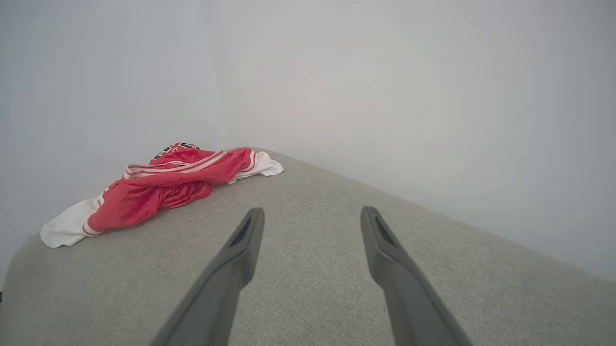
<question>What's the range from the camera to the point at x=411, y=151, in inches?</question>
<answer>It's about 20.0 in away.</answer>
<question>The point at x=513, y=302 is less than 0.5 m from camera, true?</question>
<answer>yes</answer>
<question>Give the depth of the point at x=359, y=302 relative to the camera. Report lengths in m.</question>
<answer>Around 0.247 m.</answer>
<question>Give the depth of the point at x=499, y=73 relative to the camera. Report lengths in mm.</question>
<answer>The point at x=499, y=73 sits about 372 mm away.</answer>
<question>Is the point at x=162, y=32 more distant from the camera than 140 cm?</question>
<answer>no</answer>
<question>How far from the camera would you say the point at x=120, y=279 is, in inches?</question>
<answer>Its depth is about 11.5 in.</answer>
